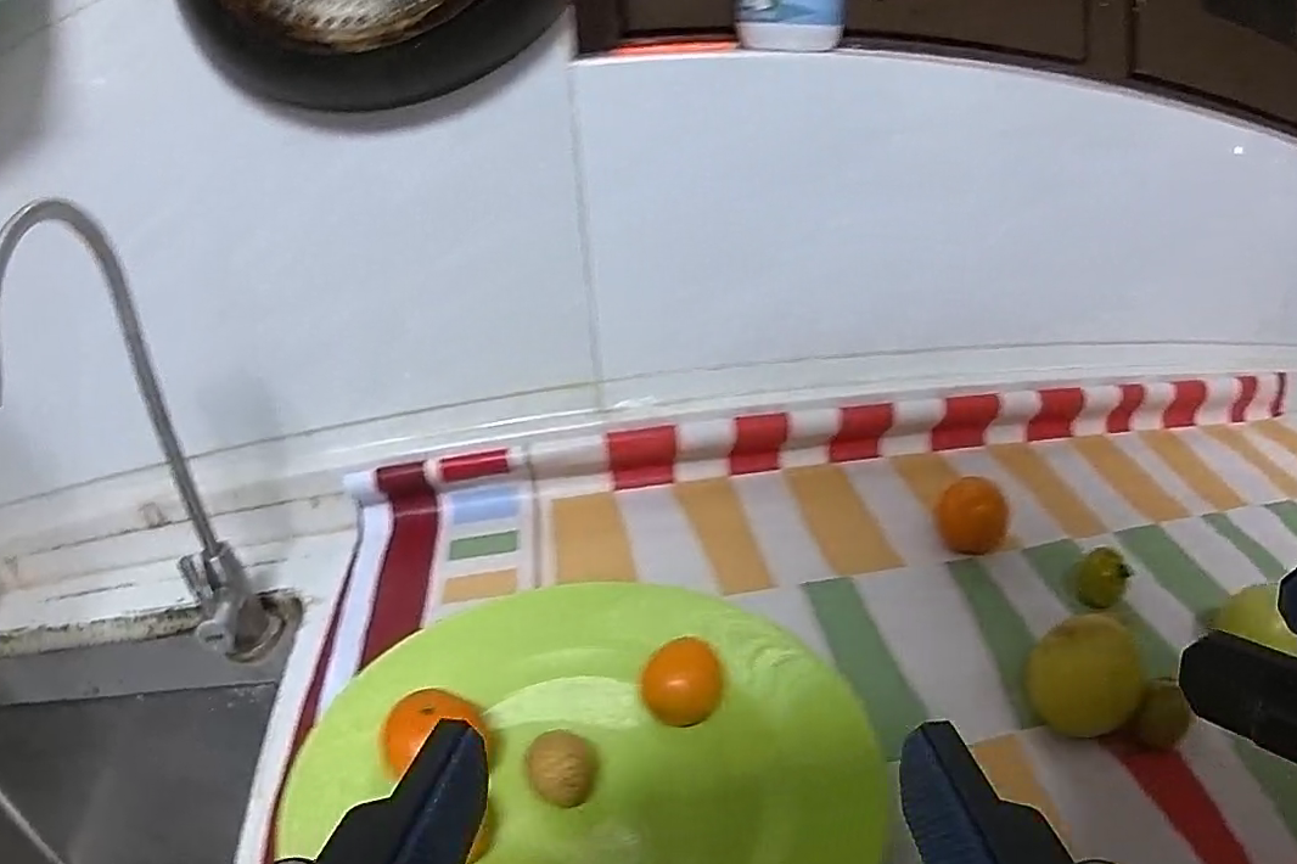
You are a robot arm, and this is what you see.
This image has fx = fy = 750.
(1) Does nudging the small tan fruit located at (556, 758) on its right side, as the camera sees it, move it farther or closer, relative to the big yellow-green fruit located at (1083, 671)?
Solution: farther
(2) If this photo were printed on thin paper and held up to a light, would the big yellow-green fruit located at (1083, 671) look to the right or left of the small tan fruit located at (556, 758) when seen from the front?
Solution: right
